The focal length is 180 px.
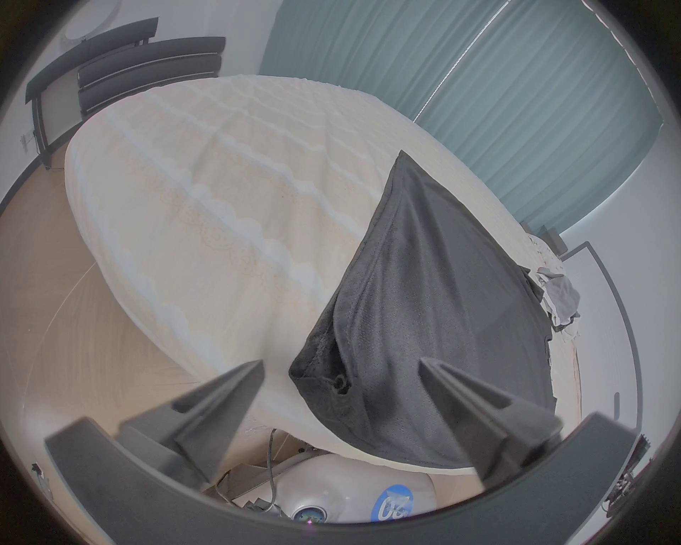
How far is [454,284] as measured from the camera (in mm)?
191

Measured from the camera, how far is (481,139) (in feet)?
3.32

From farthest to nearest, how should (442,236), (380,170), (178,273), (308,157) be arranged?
(380,170) → (442,236) → (308,157) → (178,273)

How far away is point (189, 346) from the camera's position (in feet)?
0.29

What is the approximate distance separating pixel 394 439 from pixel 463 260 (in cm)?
23.0

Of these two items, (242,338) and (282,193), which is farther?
(282,193)

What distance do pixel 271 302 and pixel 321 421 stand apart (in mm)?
81

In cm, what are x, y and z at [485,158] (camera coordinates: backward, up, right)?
(-108.9, 92.8, 117.4)

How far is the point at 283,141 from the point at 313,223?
140 mm

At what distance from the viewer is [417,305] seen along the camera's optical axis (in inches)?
5.99

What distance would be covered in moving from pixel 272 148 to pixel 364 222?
137 millimetres

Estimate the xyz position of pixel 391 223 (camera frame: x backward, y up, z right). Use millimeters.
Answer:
(-191, 54, 55)

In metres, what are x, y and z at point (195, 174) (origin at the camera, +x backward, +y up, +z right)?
(-0.123, 0.086, -0.126)

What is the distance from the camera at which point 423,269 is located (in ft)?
0.58

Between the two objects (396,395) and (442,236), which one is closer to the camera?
(396,395)

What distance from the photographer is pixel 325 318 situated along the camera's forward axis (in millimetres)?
118

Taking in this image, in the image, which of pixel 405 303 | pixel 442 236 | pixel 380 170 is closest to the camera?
pixel 405 303

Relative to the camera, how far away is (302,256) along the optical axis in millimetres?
134

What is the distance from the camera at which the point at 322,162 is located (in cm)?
20.4

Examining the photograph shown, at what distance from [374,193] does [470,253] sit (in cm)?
17.7

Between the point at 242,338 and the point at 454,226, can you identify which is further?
the point at 454,226

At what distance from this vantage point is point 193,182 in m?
0.12

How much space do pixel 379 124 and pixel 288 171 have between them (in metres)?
0.47
